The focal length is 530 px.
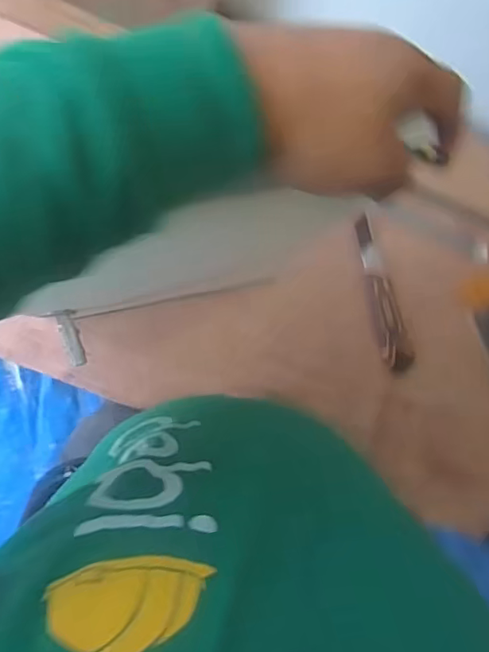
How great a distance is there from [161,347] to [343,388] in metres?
0.281

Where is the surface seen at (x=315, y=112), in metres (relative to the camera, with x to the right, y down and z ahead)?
(0.029, -0.087, 0.223)

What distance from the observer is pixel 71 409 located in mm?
1396

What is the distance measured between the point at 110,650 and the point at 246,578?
0.156m

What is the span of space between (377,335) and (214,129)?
2.112 feet

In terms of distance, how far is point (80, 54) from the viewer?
0.636 ft

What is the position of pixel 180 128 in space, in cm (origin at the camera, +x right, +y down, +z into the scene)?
(-2.3, -7.2, 20.1)

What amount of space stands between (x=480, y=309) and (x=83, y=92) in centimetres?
72.7

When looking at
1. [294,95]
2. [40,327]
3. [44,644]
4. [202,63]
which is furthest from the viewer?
[40,327]

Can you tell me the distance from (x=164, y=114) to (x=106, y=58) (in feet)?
0.084

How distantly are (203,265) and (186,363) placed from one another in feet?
0.485

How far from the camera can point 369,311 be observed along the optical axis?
80.8 cm

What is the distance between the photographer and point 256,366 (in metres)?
0.811

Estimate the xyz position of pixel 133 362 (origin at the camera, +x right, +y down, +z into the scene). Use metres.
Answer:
(-0.164, 0.055, 0.786)

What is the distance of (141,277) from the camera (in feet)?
2.537

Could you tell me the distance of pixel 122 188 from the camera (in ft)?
0.669

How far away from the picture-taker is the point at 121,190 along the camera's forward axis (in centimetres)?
20.4

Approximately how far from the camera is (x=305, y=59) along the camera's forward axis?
22.0 centimetres

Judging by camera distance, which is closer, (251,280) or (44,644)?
(44,644)

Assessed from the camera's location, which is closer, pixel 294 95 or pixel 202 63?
pixel 202 63

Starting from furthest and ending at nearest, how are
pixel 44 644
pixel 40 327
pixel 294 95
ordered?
pixel 40 327
pixel 294 95
pixel 44 644

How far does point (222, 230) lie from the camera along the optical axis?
78.1 centimetres

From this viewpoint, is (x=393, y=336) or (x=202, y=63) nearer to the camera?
(x=202, y=63)
